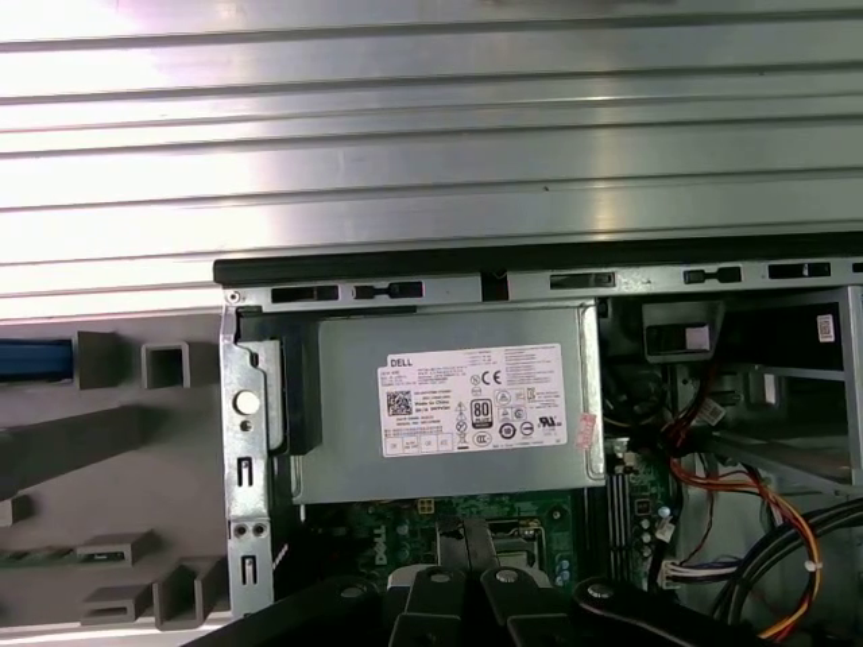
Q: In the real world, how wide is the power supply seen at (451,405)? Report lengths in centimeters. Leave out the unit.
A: 7.5
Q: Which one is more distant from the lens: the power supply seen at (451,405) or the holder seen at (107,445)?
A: holder
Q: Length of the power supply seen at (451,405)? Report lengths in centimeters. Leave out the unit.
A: 11.5
